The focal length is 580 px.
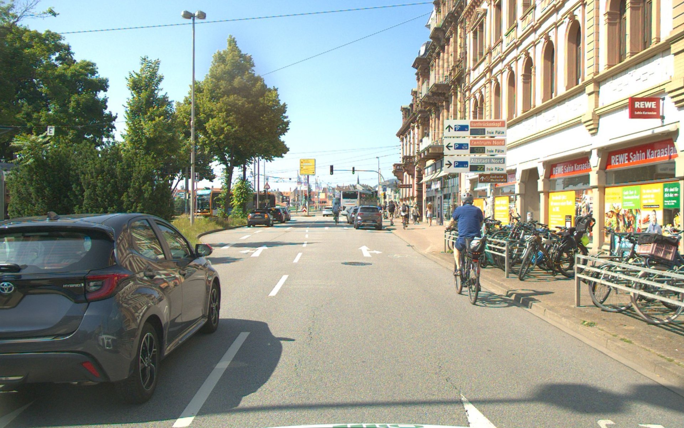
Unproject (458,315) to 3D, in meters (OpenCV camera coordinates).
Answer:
(1.59, 1.43, 8.21)

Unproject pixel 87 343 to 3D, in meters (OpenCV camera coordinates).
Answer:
(-1.66, 0.81, 3.68)

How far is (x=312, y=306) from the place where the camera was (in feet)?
28.2

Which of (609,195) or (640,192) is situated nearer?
(640,192)

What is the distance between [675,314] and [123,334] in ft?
22.0

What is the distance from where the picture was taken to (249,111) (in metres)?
44.0

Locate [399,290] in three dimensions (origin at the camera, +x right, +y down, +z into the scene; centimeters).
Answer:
(94, 138, 1048)

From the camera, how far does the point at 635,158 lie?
1616 centimetres

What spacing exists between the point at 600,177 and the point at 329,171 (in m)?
55.8

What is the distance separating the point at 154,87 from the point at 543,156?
15.6m

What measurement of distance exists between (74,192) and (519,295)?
1213 cm

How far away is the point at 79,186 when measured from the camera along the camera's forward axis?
15.8 m

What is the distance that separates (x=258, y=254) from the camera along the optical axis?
18215 millimetres

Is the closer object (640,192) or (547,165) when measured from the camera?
(640,192)

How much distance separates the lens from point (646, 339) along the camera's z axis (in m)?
6.38

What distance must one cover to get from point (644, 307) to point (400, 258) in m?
10.4

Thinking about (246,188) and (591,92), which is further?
(246,188)

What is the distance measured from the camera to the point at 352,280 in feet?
38.4

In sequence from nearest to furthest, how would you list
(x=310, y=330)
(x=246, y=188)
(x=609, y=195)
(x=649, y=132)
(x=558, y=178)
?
1. (x=310, y=330)
2. (x=649, y=132)
3. (x=609, y=195)
4. (x=558, y=178)
5. (x=246, y=188)

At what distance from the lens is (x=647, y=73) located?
15.2 meters

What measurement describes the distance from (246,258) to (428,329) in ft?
34.8

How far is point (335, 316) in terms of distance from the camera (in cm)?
791

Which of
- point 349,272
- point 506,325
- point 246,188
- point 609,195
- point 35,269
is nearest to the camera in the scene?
point 35,269
